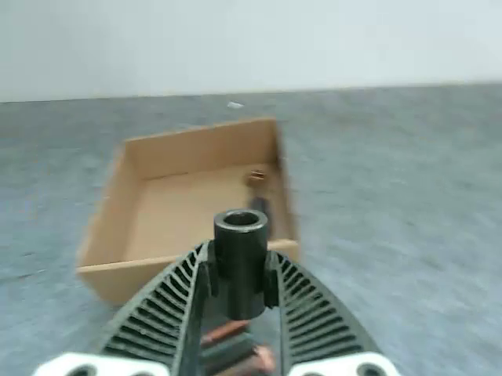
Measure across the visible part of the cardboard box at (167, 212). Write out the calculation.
True size: about 17.3 cm
Opposite edges: (89, 228), (287, 188)
Size in the image = sqrt((287 - 89)^2 + (228 - 188)^2) = 202 px
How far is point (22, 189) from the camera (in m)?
0.413
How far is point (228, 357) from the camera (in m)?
0.223
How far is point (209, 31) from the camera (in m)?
0.431
